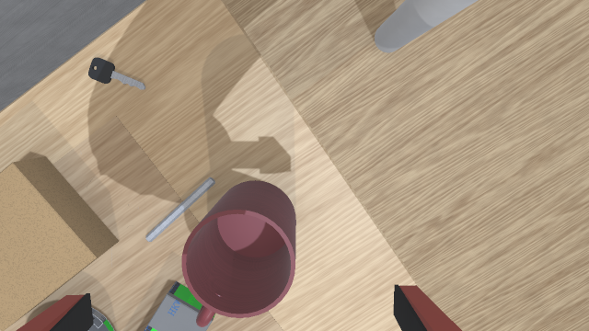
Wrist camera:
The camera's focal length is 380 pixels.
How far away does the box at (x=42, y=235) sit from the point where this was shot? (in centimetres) Close to 31.7 centimetres.
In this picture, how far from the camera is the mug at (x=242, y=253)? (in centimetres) The mug at (x=242, y=253) sits about 35.8 centimetres away.
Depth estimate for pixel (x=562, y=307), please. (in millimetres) About 1318 millimetres from the camera.
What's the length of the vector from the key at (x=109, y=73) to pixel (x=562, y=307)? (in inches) I'd say 61.9 inches.
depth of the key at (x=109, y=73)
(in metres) 0.337 metres or so.
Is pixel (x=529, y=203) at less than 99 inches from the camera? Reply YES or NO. YES
